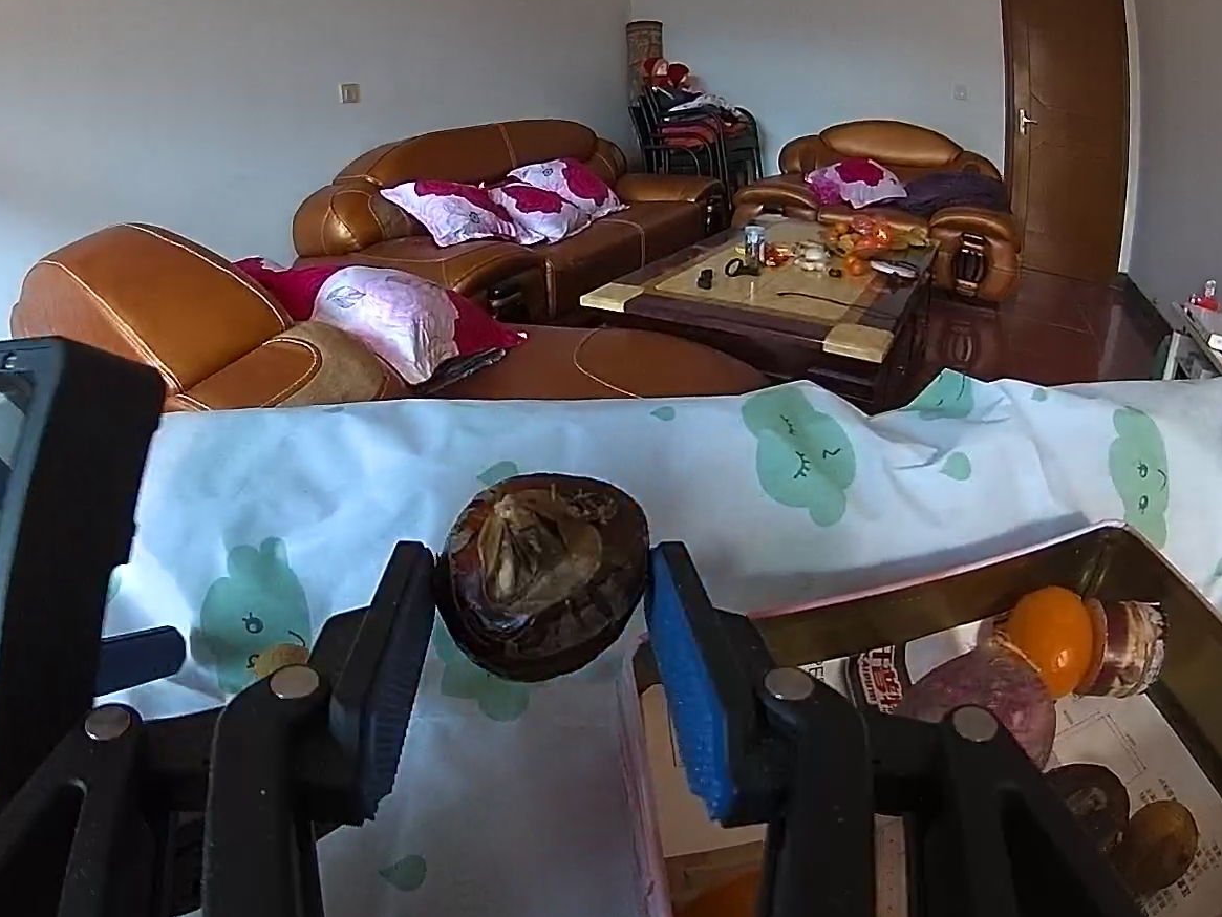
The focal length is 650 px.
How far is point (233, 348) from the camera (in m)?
1.00
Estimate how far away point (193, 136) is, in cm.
202.6
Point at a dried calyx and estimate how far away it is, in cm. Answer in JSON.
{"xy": [547, 572], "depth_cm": 10.7}
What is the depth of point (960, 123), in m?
3.12
